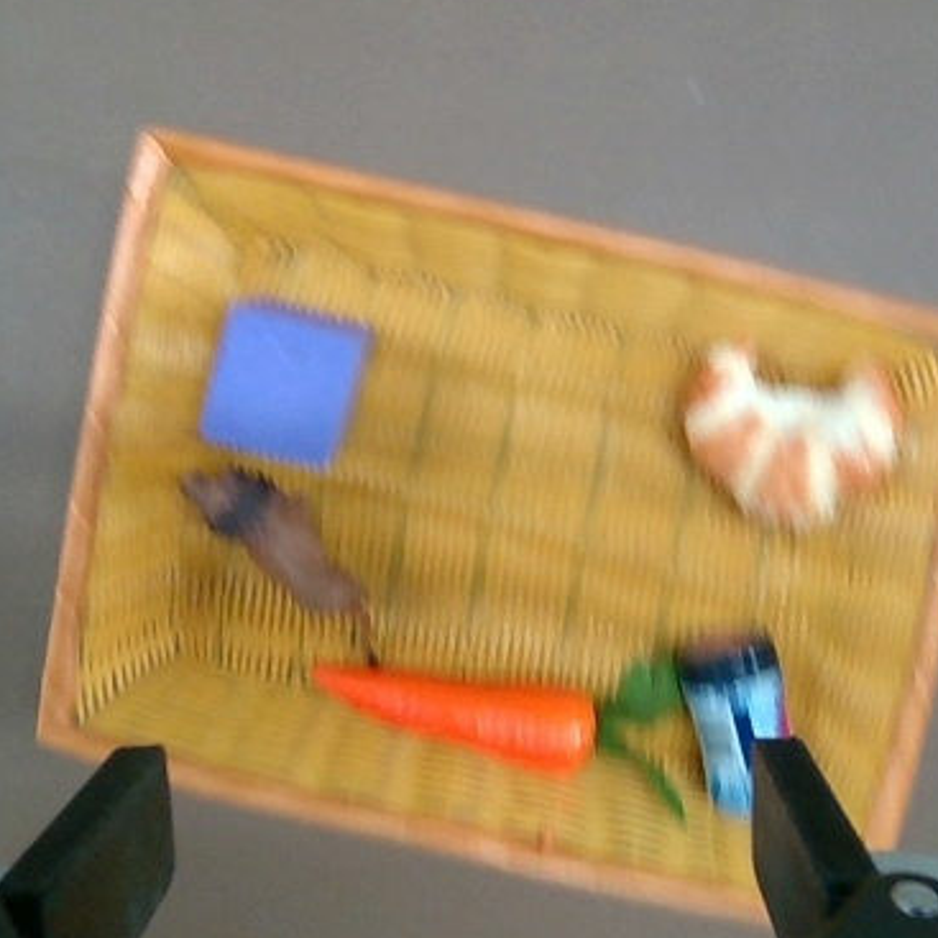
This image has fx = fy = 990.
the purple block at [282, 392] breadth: 6.3 centimetres
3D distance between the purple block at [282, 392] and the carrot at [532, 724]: 19.8 centimetres
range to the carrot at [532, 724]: 47.6 centimetres
